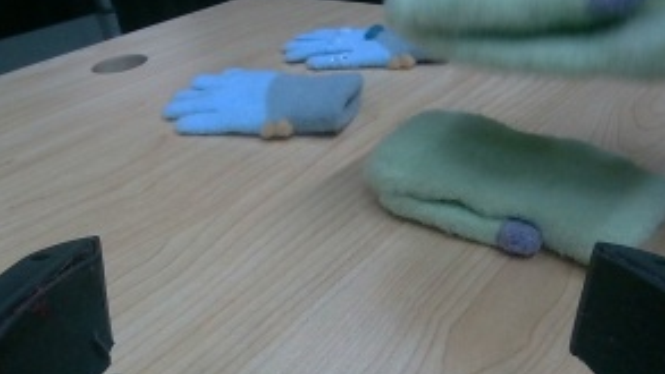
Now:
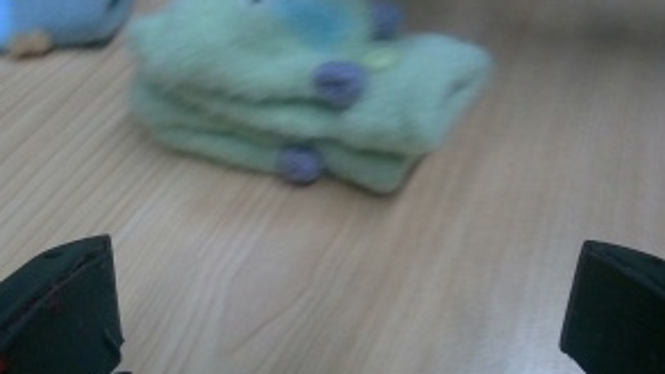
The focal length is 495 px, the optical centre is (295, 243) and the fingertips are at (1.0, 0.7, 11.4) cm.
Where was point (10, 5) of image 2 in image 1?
[265, 102]
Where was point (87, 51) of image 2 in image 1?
[321, 138]
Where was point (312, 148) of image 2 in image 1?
[532, 225]
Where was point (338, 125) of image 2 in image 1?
[557, 212]
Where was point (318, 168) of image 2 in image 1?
[537, 244]
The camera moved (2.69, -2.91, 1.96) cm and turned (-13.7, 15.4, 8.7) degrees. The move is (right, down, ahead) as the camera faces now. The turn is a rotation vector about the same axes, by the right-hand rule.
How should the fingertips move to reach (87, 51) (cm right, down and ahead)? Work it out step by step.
In image 1: (321, 138)
Lens distortion: small
With the camera's turn undone = (321, 138) rotated by (13.7, -15.4, -8.7) degrees = (154, 7)
Parallax in x = 154 - 87 = 67 px
Pixels from centre = 154 - 295 = -141 px
Depth = (focal length × move right - pixels from centre × move ahead) / parallax = (495 × 2.69 - (-141) × 1.96) / 67 = (1331.55 - (-276.36)) / 67 = 1607.91 / 67 = 24.0 cm
Right of the camera = (x - centre x) × depth / focal length = (87 - 295) × 24.0 / 495 = -10.1 cm
Down from the camera = (y - centre y) × depth / focal length = (51 - 243) × 24.0 / 495 = -9.3 cm
From the fingertips = (right, down, depth) - fingertips = (-10.1, -9.3, 24.0) - (1.0, 0.7, 11.4) = (-11.1, -10.0, 12.6) cm
Would closing now pinch that exact spot? no
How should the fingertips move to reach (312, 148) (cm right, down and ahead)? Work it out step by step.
In image 1: (532, 225)
Lens distortion: small
With the camera's turn undone = (532, 225) rotated by (13.7, -15.4, -8.7) degrees = (377, 85)
Parallax in x = 377 - 312 = 65 px
Pixels from centre = 377 - 295 = 82 px
Depth = (focal length × move right - pixels from centre × move ahead) / parallax = (495 × 2.69 - 82 × 1.96) / 65 = (1331.55 - 160.72) / 65 = 1170.83 / 65 = 18.0 cm
Right of the camera = (x - centre x) × depth / focal length = (312 - 295) × 18.0 / 495 = 0.6 cm
Down from the camera = (y - centre y) × depth / focal length = (148 - 243) × 18.0 / 495 = -3.5 cm
From the fingertips = (right, down, depth) - fingertips = (0.6, -3.5, 18.0) - (1.0, 0.7, 11.4) = (-0.4, -4.2, 6.6) cm
Would closing now pinch that exact spot? no
